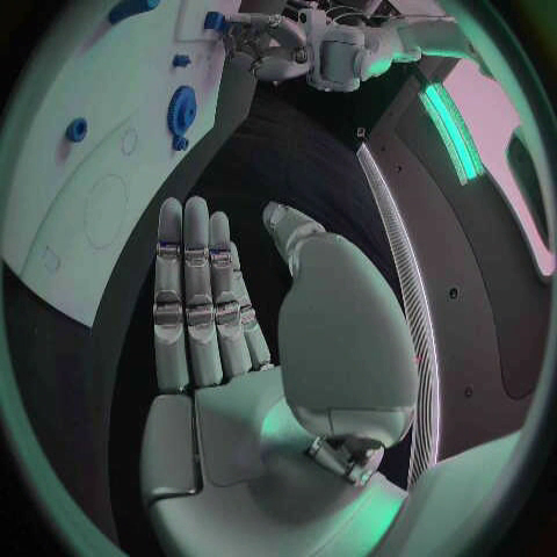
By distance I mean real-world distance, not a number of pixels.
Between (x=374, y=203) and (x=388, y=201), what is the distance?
183mm

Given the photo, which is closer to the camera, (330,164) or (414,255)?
(414,255)

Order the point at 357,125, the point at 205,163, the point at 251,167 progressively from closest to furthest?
the point at 205,163, the point at 251,167, the point at 357,125

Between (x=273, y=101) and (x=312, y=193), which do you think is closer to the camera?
(x=312, y=193)

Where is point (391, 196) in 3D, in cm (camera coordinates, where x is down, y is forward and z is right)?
(-80.8, 152.0, 145.5)

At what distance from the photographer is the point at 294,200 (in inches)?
40.16

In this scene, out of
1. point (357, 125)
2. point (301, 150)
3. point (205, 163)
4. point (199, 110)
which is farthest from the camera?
point (357, 125)

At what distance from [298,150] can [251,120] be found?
0.53m

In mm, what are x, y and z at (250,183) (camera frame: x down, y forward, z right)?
(-461, 890, -143)

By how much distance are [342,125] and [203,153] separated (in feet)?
9.71

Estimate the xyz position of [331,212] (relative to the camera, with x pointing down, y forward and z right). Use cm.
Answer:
(-41.2, 115.0, 45.3)

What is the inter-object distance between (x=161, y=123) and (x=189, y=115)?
0.149ft

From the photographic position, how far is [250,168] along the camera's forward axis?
37.89 inches

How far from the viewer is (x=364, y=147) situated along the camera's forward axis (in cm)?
213.0

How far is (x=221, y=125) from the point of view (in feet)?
1.15

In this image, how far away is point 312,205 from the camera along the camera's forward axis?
107.8cm

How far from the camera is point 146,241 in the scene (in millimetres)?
213

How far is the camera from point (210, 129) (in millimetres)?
293

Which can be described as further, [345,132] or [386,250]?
[345,132]

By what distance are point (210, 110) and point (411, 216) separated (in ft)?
6.19

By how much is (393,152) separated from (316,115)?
1.36 metres

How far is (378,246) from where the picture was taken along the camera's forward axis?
1325 mm

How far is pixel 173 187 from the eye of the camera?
0.816ft
